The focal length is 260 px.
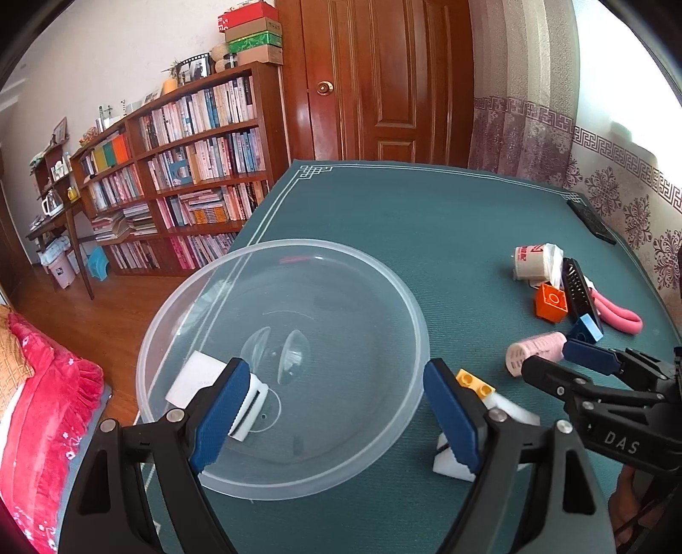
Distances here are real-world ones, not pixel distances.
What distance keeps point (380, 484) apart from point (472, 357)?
122 mm

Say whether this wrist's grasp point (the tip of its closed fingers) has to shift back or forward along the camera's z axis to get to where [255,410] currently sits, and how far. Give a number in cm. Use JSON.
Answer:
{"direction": "forward", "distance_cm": 2.8}

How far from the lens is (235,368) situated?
0.329 ft

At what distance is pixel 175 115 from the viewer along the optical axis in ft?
2.854

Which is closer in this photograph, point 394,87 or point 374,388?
point 374,388

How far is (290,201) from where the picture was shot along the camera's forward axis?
0.408m

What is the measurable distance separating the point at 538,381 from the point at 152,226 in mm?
1763

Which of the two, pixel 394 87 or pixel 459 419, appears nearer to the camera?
pixel 459 419

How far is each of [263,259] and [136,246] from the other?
5.803ft

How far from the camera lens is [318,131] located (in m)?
1.035

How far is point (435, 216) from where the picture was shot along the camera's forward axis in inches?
13.67

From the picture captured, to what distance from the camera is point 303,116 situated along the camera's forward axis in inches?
39.08

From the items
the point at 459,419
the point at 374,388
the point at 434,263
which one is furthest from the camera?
the point at 434,263

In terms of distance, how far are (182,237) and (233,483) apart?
155.5cm

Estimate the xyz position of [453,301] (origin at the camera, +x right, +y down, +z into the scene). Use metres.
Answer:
(0.112, 0.009, 0.232)

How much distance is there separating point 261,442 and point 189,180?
135.7 cm

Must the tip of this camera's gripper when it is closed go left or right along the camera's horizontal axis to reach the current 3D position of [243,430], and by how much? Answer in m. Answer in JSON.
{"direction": "left", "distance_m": 0.061}

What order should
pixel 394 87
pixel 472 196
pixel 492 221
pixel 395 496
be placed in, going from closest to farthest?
1. pixel 395 496
2. pixel 492 221
3. pixel 472 196
4. pixel 394 87

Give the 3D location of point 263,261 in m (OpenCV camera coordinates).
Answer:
(-0.074, -0.030, 0.257)

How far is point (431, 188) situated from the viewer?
0.418 m

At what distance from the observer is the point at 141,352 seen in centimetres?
16.8

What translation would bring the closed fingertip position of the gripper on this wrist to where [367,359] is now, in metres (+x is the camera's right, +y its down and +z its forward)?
(0.024, 0.017, 0.063)

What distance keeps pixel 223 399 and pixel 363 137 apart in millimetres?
1208

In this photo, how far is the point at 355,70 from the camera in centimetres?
81.4

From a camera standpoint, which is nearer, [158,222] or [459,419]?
[459,419]

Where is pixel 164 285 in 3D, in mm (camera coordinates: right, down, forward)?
(-1105, -42, 1423)

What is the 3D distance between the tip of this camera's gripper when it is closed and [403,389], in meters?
0.046
